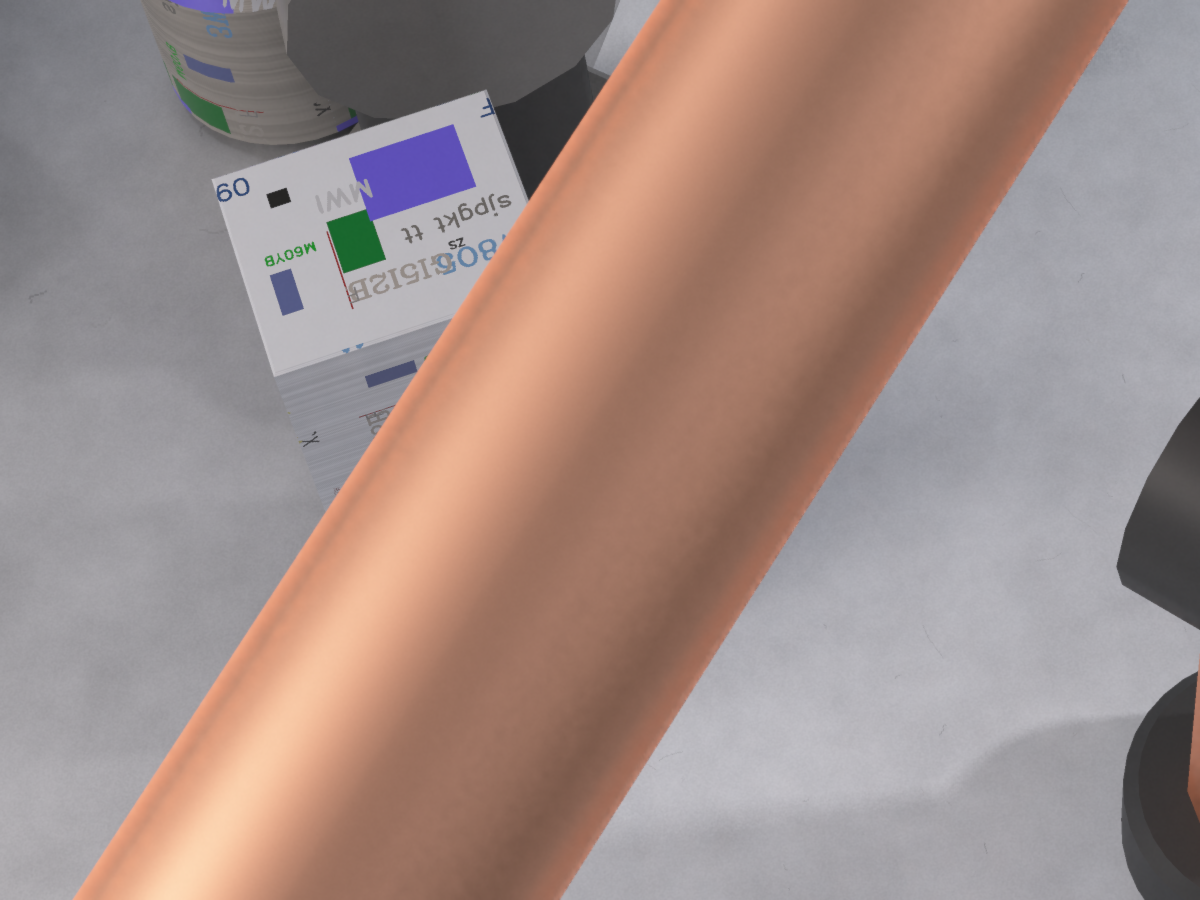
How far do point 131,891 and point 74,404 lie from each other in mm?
682

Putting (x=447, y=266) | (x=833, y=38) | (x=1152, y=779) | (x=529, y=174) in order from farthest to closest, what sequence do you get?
1. (x=529, y=174)
2. (x=1152, y=779)
3. (x=447, y=266)
4. (x=833, y=38)

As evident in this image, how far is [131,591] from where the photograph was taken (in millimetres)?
1009

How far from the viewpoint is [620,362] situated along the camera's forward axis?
14.84 inches

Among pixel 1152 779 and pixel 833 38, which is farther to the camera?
pixel 1152 779

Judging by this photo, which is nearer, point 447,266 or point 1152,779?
point 447,266

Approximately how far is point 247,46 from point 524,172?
126mm

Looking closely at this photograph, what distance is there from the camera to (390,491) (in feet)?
1.256

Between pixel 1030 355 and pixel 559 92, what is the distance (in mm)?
175

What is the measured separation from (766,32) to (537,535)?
0.065 meters

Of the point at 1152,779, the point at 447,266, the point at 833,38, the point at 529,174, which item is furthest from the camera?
the point at 529,174

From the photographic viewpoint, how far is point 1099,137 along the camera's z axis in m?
1.052

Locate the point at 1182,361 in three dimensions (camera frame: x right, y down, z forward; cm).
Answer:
(17.7, -2.7, 100.7)

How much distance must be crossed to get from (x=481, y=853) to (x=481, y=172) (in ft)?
1.528

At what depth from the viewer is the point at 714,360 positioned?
378mm

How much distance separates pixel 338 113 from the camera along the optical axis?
3.521 ft

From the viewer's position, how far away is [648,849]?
94.6cm

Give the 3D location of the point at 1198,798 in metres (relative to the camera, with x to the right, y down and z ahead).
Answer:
(0.160, 0.093, 0.885)

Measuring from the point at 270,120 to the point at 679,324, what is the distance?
707 millimetres

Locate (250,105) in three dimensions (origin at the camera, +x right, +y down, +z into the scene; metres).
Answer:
(-0.112, -0.111, 1.063)

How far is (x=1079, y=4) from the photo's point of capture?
1.291 ft

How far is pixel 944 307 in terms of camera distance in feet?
3.368
